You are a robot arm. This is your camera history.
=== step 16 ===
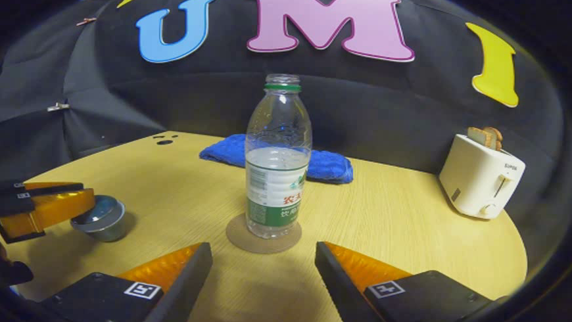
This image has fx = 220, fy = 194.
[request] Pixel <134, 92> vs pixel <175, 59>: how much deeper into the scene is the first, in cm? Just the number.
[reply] 9.5
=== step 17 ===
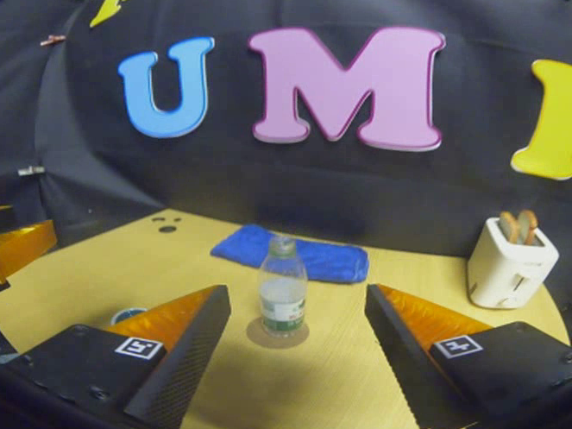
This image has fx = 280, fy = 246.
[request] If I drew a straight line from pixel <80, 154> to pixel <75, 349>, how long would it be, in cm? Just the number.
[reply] 88.4
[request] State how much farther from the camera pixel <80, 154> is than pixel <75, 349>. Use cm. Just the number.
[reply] 62.8
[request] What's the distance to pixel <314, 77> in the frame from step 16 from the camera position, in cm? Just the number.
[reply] 47.5
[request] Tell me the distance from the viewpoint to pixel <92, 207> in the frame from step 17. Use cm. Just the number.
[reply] 77.8
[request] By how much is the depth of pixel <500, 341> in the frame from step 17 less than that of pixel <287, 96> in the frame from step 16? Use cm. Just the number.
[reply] 12.3
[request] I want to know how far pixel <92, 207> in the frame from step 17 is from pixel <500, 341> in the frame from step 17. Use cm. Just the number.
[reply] 100.7
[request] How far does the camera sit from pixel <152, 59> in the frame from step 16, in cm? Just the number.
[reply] 51.2
